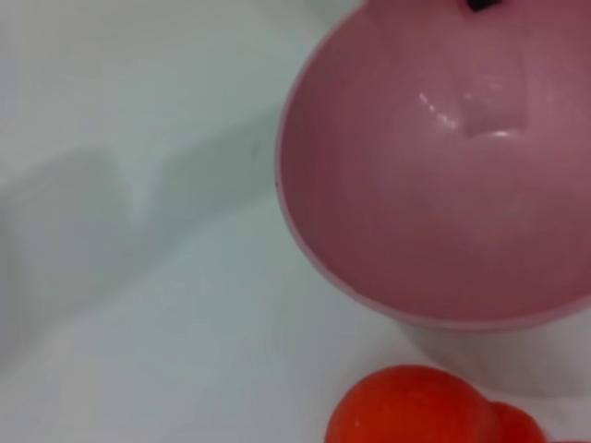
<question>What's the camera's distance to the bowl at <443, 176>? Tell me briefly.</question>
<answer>Maybe 26.5 cm.</answer>
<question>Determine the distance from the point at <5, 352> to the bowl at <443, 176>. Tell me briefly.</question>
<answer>I'd say 25.4 cm.</answer>
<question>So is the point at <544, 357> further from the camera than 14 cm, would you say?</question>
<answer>yes</answer>
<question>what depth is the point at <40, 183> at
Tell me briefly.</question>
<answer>The point at <40, 183> sits about 37.4 cm away.</answer>
